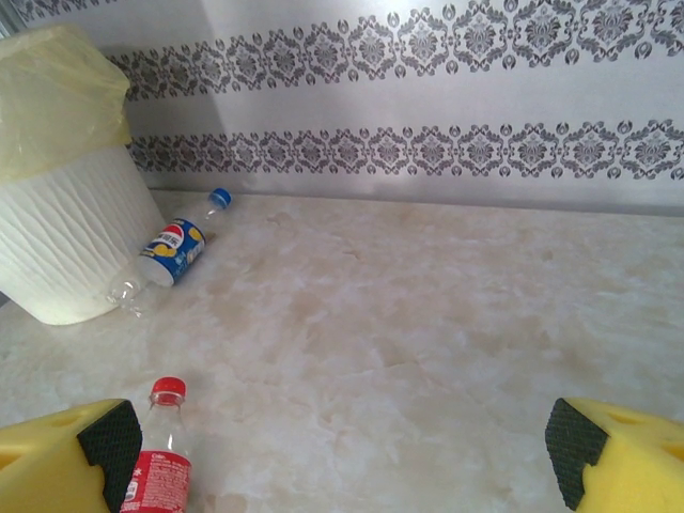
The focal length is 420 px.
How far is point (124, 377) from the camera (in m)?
0.469
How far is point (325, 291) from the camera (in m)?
0.500
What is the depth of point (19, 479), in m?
0.061
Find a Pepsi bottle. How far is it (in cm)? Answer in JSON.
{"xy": [172, 251], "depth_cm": 54.9}
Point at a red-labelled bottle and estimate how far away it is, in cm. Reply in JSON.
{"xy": [157, 460], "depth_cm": 32.1}
